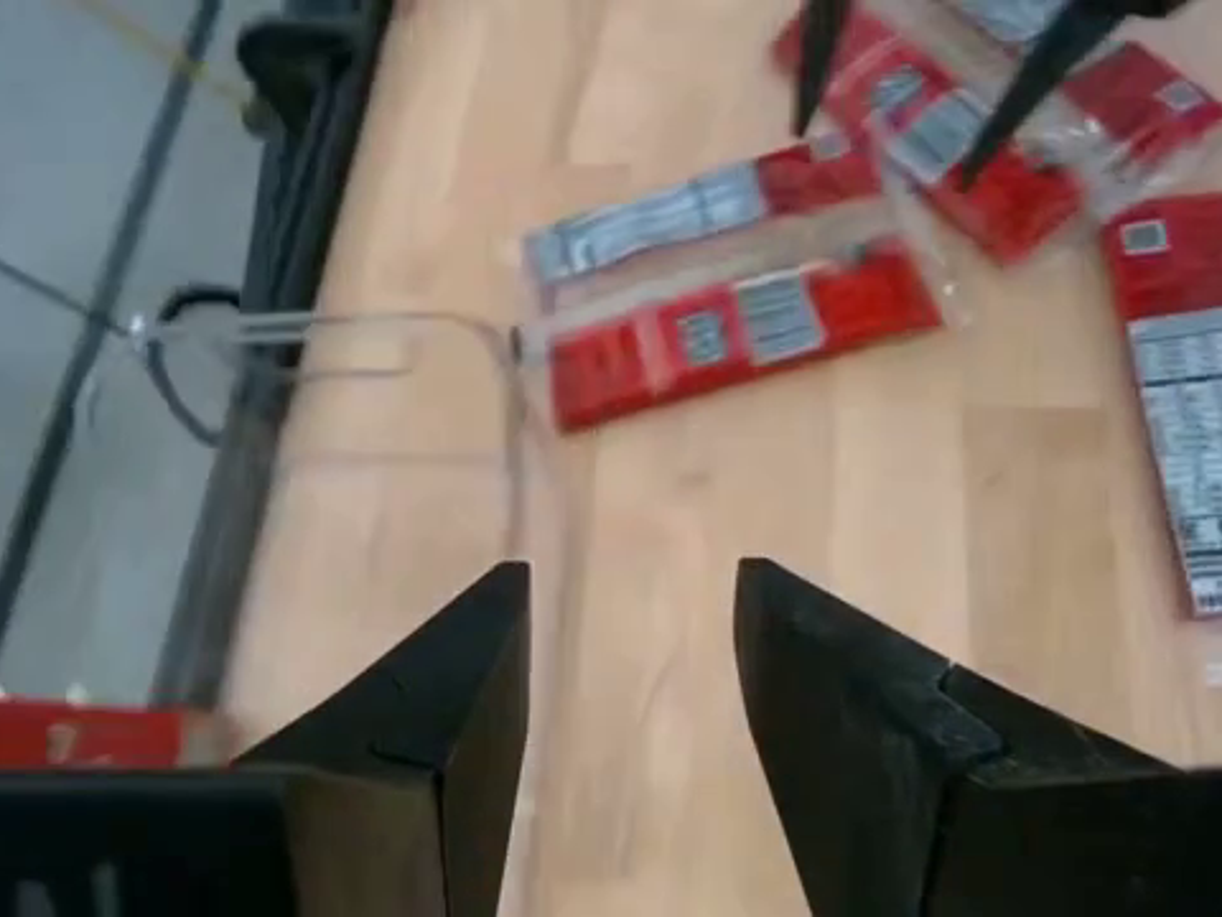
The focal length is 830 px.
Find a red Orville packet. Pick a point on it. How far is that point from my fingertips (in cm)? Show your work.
Where the fingertips would meet: at (637, 611), depth ~ 11.0 cm
Red Orville packet: at (897, 98), depth ~ 35.2 cm
Forward = object depth - fingertip depth = 35.2 - 11.0 = 24.2 cm
Right of the fingertips ~ 13.4 cm
Down from the fingertips ~ -17.7 cm
Distance = sqrt(forward**2 + right**2 + down**2) = sqrt(24.2**2 + 13.4**2 + (-17.7)**2) = 32.8 cm
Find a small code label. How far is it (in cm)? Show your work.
Position in the image: (777, 314)
Edges: (745, 326), (814, 307)
Span in the image = sqrt((814 - 745)**2 + (326 - 307)**2) = 72 px
Actual span ~ 2.8 cm
Depth = focal length * actual span / span in the image = 830 * 2.8 / 72 = 32.3 cm
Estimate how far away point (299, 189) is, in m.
0.43
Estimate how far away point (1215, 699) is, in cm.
25.7
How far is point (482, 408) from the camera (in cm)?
37.0
